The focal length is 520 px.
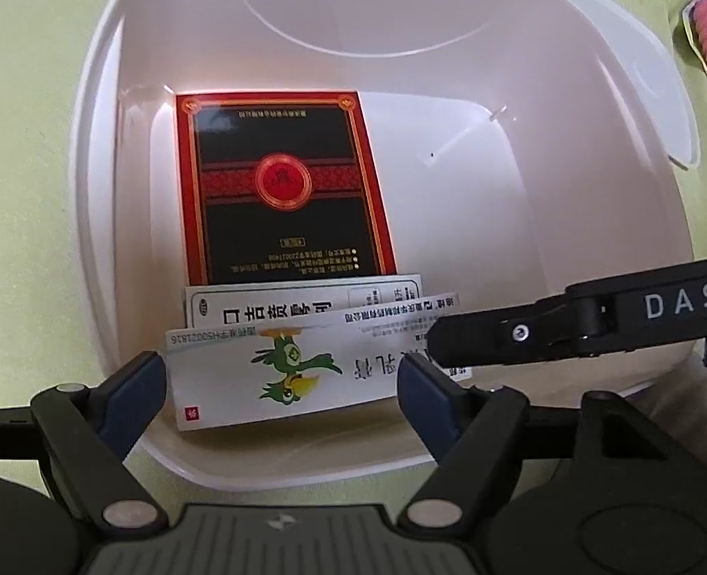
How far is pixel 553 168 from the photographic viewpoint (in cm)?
32.7

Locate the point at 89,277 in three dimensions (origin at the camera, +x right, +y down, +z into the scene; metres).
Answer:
(-0.081, -0.002, 0.145)

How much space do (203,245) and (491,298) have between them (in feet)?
0.58

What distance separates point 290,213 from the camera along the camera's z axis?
272 millimetres

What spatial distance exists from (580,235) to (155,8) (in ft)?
0.92

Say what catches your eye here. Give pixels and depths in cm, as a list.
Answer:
- red-and-black box (284, 186): 27.5 cm
- green parrot (287, 367): 19.5 cm
- white plastic bin (97, 137): 16.3 cm

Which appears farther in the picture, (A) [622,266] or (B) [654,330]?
(A) [622,266]

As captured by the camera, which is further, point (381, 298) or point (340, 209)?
point (340, 209)

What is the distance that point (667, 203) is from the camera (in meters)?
0.25

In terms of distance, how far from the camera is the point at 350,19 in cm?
26.2

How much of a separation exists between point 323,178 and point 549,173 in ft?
0.53

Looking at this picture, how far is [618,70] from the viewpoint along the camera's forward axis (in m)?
0.27

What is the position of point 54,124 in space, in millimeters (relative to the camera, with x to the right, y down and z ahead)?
(-184, -100, 270)

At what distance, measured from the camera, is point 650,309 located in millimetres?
119

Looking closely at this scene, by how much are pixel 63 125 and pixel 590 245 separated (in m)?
0.34

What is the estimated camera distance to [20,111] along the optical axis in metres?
0.26

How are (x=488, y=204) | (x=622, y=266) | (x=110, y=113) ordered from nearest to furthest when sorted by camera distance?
(x=110, y=113) < (x=622, y=266) < (x=488, y=204)

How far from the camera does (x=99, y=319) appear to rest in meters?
0.14
